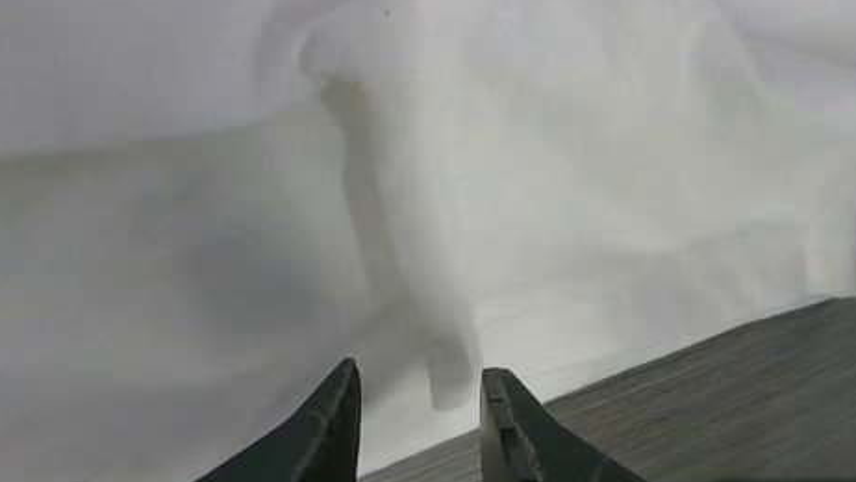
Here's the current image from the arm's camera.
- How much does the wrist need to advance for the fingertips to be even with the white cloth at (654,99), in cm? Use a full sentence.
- To be level with the white cloth at (654,99), the gripper must still advance 5.2 centimetres.
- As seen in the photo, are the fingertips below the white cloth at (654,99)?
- Yes.
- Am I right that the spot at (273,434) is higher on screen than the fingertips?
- No.
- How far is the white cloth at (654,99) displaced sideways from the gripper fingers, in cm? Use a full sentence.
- The lateral move that lines the hand up with the white cloth at (654,99) is 5.0 centimetres right.
